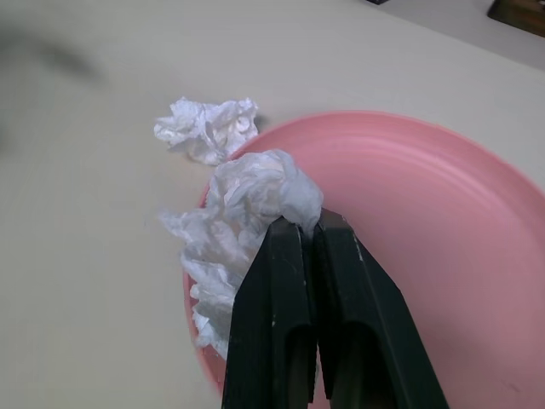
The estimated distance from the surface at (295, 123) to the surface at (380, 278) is 15.2 cm.
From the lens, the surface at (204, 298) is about 9.7 cm away.
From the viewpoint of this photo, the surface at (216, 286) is 9.6 cm away.
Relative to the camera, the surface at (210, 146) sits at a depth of 22.0 cm.
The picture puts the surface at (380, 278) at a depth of 6.5 cm.
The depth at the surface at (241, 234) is 9.8 cm.
